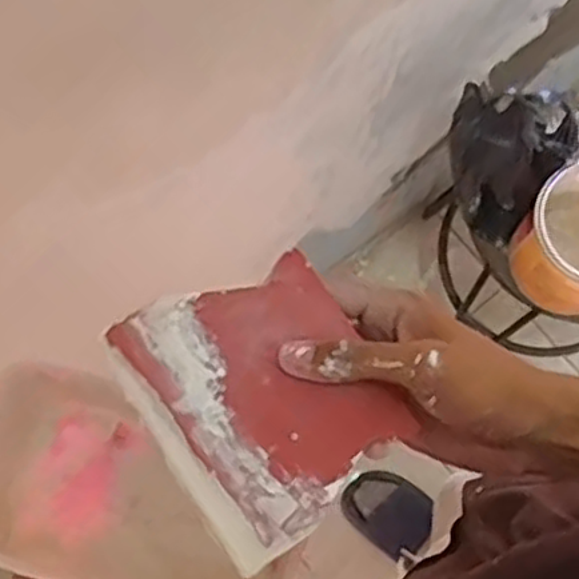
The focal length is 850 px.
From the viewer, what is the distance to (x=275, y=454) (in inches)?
15.00

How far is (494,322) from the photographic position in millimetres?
1580

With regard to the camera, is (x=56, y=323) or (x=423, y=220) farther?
(x=423, y=220)

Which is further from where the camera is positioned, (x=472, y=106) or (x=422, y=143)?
(x=422, y=143)

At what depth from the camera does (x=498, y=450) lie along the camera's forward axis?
40.8cm

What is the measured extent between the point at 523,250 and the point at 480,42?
307 mm

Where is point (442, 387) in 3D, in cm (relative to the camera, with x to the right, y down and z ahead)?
(6.8, 4.4, 37.7)

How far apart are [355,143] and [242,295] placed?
779 mm

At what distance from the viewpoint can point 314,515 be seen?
374 millimetres

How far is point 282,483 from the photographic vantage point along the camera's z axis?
14.79 inches

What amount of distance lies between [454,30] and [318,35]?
0.229m

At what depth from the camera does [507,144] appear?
3.286 feet

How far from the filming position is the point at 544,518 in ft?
1.643

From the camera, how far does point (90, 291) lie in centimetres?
93.2

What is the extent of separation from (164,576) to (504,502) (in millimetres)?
213

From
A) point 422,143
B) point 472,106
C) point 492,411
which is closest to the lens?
point 492,411

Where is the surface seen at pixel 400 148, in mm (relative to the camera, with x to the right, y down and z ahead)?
(173, -218, 1336)

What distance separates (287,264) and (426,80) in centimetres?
79.5

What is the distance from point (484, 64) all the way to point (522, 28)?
2.73 inches

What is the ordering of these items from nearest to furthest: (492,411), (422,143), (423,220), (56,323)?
1. (492,411)
2. (56,323)
3. (422,143)
4. (423,220)

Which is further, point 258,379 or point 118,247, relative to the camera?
point 118,247

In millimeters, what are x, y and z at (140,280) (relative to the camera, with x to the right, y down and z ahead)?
(-167, -9, 961)

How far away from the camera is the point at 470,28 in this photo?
43.16 inches
